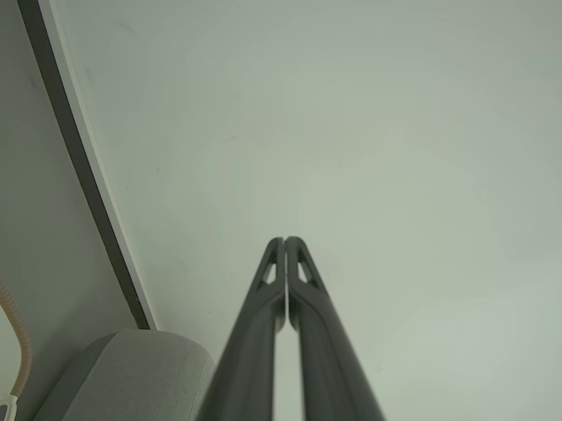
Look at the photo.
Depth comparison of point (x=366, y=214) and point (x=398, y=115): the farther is point (x=366, y=214).
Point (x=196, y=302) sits 877 mm from the camera.
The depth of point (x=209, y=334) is 952 mm.
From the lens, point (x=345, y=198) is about 689 mm away.
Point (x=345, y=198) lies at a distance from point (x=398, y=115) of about 211 mm.
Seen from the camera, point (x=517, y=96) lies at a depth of 564 mm.
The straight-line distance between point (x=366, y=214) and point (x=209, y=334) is 662 mm.
